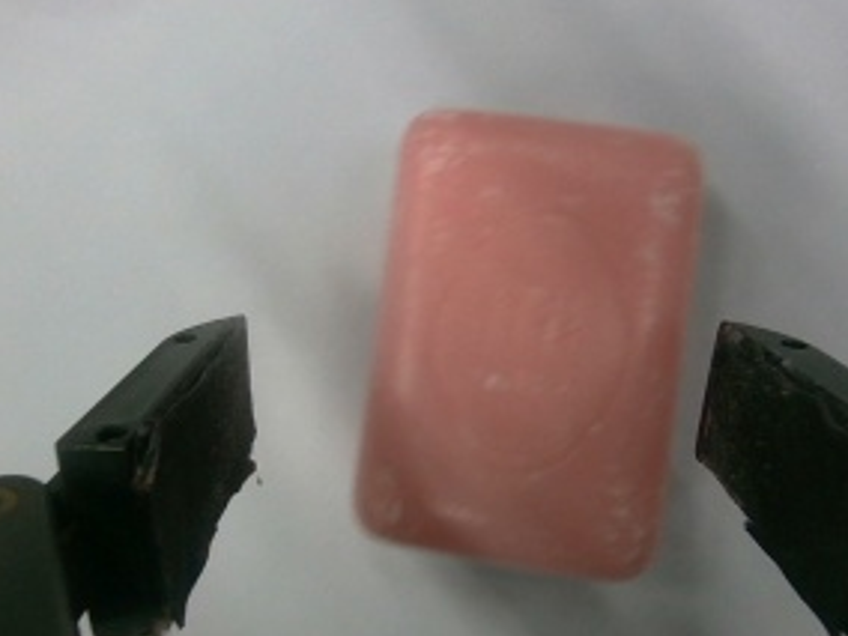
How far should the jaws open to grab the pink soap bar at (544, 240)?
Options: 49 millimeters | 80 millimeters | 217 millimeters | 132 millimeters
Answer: 49 millimeters
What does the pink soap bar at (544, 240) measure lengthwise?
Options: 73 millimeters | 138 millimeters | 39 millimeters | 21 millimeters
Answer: 73 millimeters
